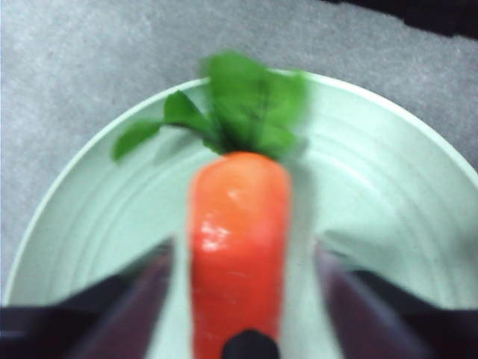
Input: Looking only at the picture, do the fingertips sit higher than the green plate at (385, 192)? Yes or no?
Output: No.
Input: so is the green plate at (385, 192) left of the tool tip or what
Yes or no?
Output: No
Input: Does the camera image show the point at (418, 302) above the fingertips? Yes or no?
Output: No.
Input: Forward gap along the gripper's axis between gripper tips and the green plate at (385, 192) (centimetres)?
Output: Roughly 1.6 cm ahead of the tips.
